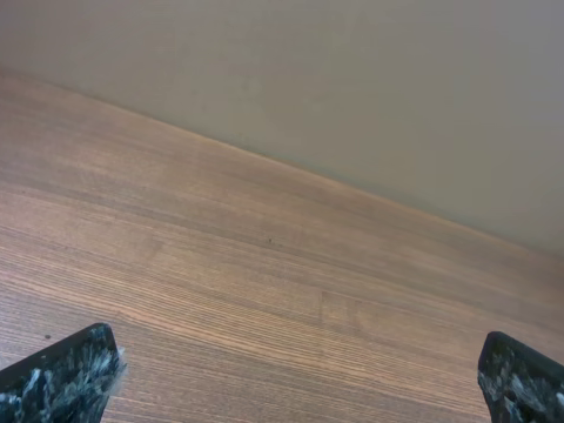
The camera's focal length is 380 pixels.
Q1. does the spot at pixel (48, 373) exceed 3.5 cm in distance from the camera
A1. yes

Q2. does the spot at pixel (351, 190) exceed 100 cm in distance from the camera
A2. no

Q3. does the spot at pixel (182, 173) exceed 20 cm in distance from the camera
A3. yes

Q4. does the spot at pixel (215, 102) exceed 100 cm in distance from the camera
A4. no

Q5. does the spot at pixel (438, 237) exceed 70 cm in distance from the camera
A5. no

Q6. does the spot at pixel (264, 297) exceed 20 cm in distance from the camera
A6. yes

